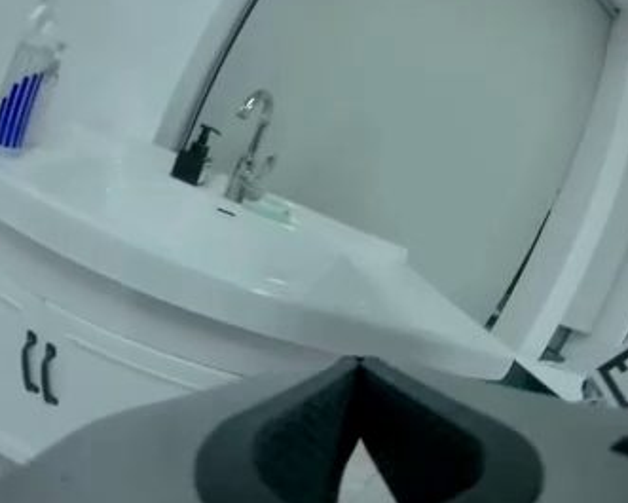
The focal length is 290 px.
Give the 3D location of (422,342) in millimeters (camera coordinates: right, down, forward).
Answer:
(131, 116, 334)

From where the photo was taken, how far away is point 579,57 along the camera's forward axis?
0.864m

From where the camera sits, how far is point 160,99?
658 mm

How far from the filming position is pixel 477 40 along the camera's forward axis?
82.4 cm

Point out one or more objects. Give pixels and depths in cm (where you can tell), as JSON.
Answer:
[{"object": "blue-striped bottle", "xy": [23, 93]}, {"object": "faucet", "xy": [240, 175], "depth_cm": 65.9}]

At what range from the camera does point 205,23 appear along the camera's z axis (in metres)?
0.607

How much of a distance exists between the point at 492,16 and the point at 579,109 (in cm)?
69.6

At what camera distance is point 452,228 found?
1.076m

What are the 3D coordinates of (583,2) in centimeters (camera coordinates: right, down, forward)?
(137.9, -130.2, 75.7)

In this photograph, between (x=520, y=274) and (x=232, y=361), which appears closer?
(x=232, y=361)

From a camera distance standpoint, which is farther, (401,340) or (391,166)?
(391,166)

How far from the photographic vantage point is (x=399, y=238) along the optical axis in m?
1.059

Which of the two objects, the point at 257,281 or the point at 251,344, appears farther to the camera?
the point at 251,344

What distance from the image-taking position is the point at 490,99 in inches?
35.86

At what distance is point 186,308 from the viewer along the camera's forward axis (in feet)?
0.941

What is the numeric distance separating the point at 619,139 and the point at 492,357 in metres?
1.462

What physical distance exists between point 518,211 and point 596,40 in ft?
3.733

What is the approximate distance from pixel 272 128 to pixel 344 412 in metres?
0.916
